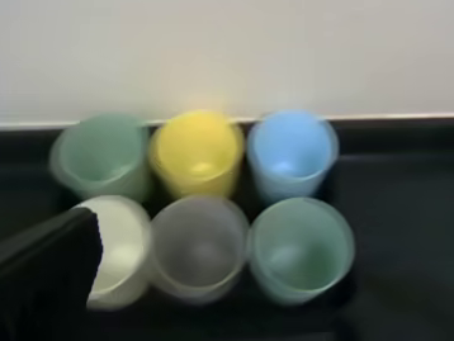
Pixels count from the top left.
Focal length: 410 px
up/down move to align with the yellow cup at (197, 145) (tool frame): down: 0.12 meters
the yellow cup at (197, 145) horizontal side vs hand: left
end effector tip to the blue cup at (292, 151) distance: 0.29 meters
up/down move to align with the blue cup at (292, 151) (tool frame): down: 0.13 meters
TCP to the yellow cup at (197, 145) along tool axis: 0.26 meters
